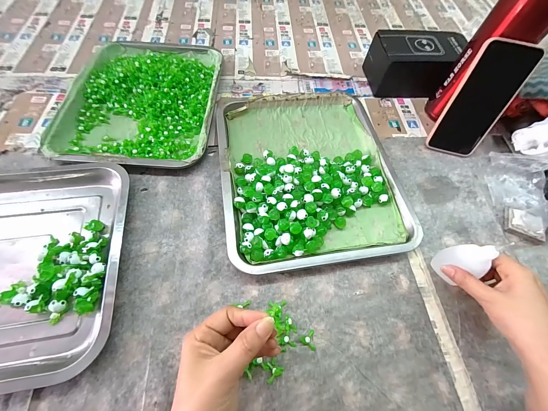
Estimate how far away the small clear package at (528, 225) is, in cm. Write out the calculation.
Edges: (503, 216), (545, 233)
True span: about 6.7 cm
Span in the image = sqrt((545 - 503)^2 + (233 - 216)^2) = 45 px
Focal length: about 250 px
Depth = focal length * true span / span in the image = 250 * 6.7 / 45 = 37.2 cm
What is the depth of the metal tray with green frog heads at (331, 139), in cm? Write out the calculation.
Edges: (225, 228), (422, 230)
True span: about 30.5 cm
Span in the image = sqrt((422 - 225)^2 + (230 - 228)^2) = 197 px
Depth = focal length * true span / span in the image = 250 * 30.5 / 197 = 38.7 cm
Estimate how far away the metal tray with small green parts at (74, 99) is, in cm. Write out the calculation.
Edges: (43, 133), (209, 132)
True span: about 29.5 cm
Span in the image = sqrt((209 - 43)^2 + (133 - 132)^2) = 166 px
Depth = focal length * true span / span in the image = 250 * 29.5 / 166 = 44.4 cm
